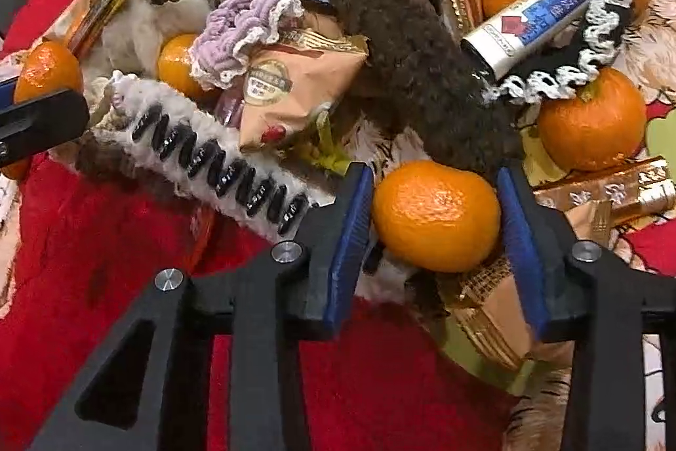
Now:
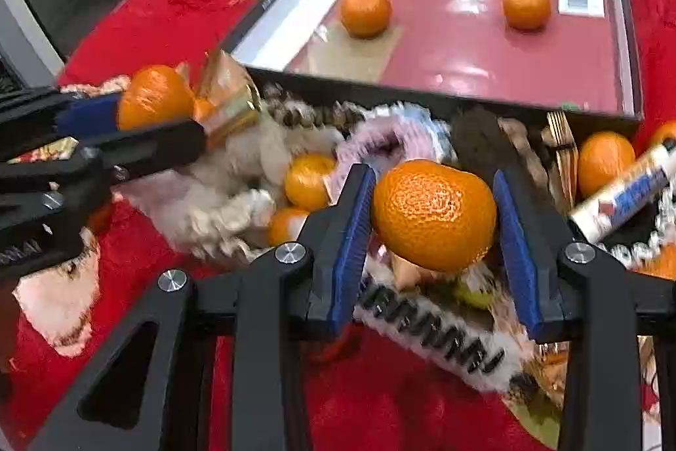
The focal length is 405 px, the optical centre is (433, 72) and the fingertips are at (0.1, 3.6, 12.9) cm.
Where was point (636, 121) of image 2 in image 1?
out of view
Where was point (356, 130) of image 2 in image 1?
out of view
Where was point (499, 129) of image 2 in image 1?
out of view
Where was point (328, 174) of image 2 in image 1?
[192, 45]
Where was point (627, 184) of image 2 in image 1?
out of view
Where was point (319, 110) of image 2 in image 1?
out of view
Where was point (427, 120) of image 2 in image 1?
out of view
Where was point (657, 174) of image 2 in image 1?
out of view
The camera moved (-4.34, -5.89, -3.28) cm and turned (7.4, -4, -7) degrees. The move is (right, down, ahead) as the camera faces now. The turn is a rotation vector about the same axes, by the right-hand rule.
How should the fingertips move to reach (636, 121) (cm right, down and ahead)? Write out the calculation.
In image 1: out of view, so can't triangulate
Depth by eye ≈ 20.6 cm
Right of the camera ≈ 11.4 cm
Down from the camera ≈ 2.7 cm
From the fingertips = (right, down, depth) − fingertips = (11.4, 2.7, 20.6) − (0.1, 3.6, 12.9) = (11.3, -0.9, 7.7) cm
Between the fingers? no
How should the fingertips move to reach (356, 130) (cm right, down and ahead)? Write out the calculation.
In image 1: out of view, so can't triangulate
Depth by eye ≈ 22.6 cm
Right of the camera = (x − centre x) × depth ÷ focal length = (356 − 433) × 22.6 ÷ 405 = -4.3 cm
Down from the camera = (y − centre y) × depth ÷ focal length = (130 − 72) × 22.6 ÷ 405 = 3.2 cm
From the fingertips = (right, down, depth) − fingertips = (-4.3, 3.2, 22.6) − (0.1, 3.6, 12.9) = (-4.4, -0.4, 9.7) cm
Between the fingers? no
